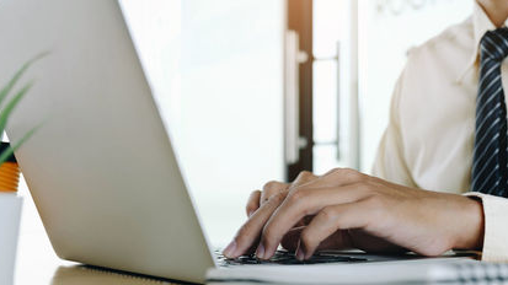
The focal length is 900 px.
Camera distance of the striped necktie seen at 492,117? 1.210 metres
